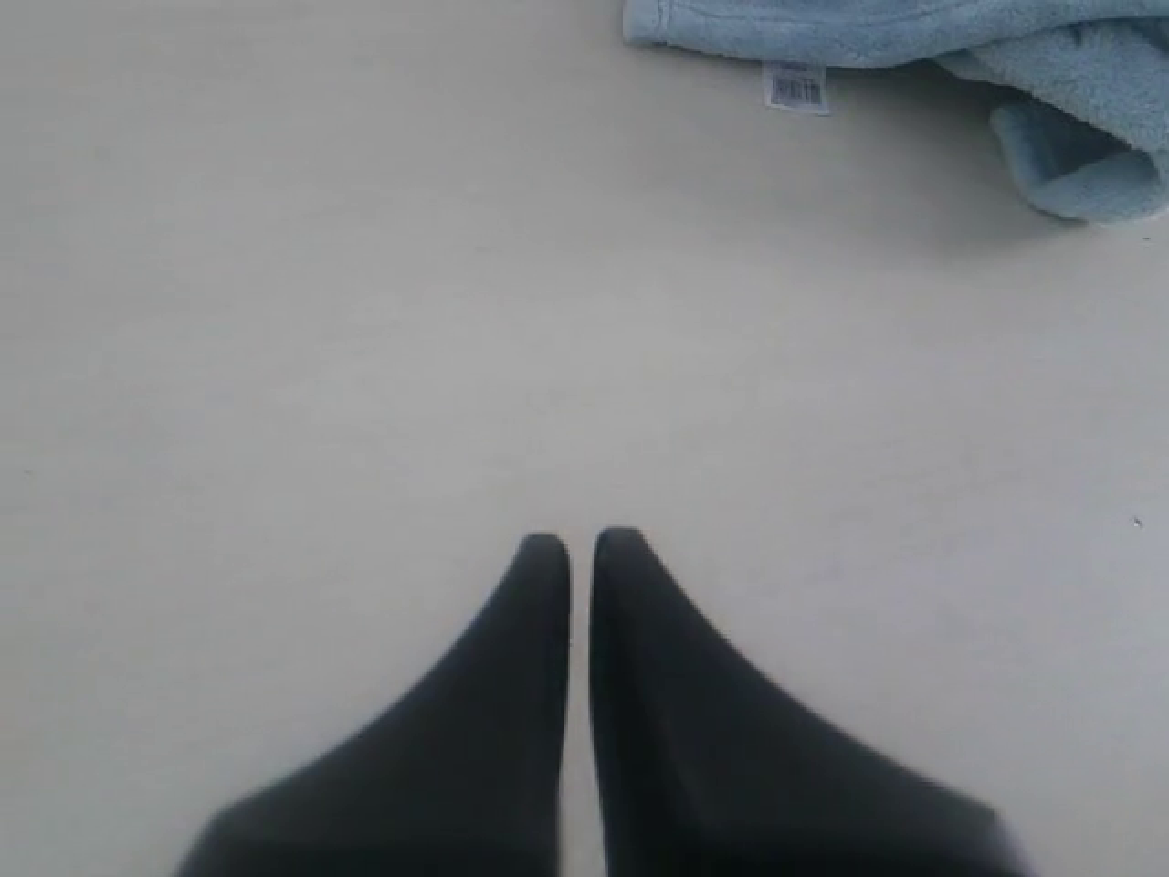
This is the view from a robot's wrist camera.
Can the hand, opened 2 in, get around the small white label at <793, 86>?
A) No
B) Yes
B)
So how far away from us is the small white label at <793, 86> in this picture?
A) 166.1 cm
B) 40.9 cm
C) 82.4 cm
B)
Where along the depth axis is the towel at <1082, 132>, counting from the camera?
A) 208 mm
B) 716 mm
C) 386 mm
C)
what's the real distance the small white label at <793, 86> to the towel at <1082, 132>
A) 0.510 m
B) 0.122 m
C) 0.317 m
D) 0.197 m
B)
